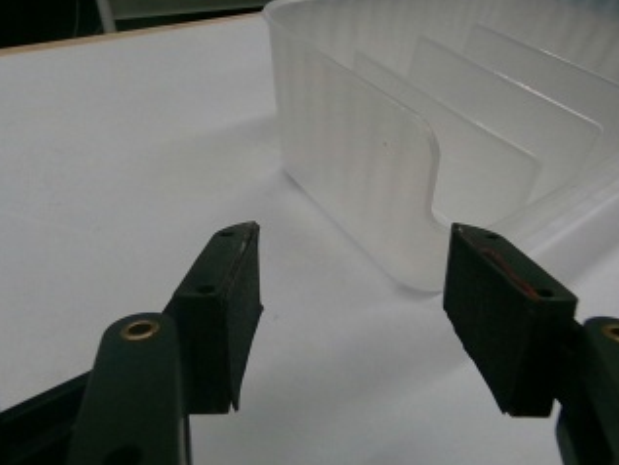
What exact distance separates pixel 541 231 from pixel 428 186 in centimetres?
12.0

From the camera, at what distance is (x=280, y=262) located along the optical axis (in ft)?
0.688

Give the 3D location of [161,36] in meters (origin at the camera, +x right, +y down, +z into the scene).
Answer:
(-0.136, -0.180, 0.387)

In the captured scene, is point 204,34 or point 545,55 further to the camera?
point 204,34

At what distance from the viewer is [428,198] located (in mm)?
162

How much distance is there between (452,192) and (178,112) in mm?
193

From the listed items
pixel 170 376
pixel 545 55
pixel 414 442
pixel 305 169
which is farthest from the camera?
pixel 545 55

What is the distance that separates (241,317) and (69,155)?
0.228 meters

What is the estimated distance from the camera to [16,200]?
0.751ft

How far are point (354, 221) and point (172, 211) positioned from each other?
98 mm

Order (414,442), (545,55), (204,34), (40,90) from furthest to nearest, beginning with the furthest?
(204,34)
(40,90)
(545,55)
(414,442)

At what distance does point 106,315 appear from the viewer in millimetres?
183

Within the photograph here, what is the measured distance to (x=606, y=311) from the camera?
0.203m

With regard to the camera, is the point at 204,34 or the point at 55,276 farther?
the point at 204,34

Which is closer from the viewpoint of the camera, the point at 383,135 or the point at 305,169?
the point at 383,135

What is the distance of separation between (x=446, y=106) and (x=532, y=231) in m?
0.085

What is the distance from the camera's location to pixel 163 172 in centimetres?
25.2

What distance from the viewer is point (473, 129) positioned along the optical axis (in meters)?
0.199

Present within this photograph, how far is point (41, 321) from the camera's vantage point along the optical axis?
0.180 m

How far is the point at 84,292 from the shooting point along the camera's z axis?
0.625 feet

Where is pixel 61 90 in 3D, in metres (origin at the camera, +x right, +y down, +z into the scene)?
(-0.181, -0.103, 0.309)

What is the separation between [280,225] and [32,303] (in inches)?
4.69

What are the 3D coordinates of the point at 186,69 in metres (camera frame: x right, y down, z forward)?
(-0.100, -0.133, 0.344)
